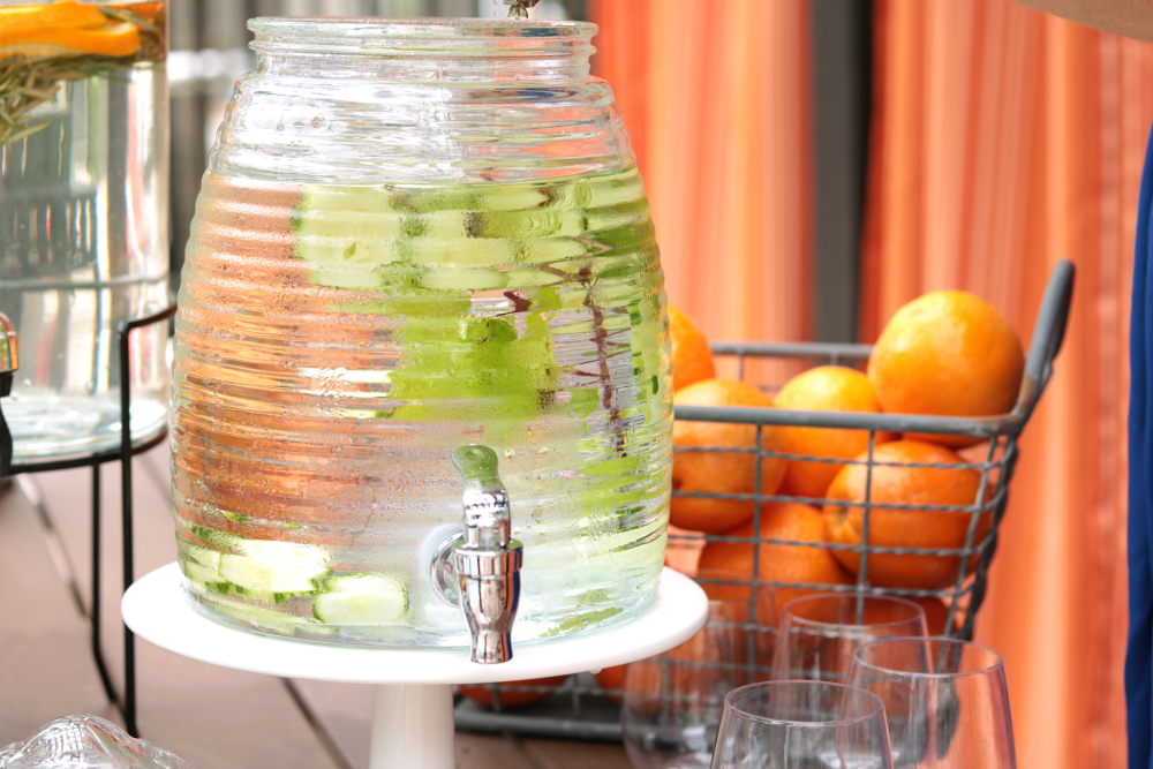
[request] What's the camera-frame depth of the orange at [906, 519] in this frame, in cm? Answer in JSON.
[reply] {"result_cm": 96.5}
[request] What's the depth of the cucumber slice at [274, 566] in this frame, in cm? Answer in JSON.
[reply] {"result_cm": 76.4}
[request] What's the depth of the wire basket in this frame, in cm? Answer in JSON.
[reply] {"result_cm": 100.4}
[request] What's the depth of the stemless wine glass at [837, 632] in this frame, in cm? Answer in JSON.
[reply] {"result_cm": 89.0}
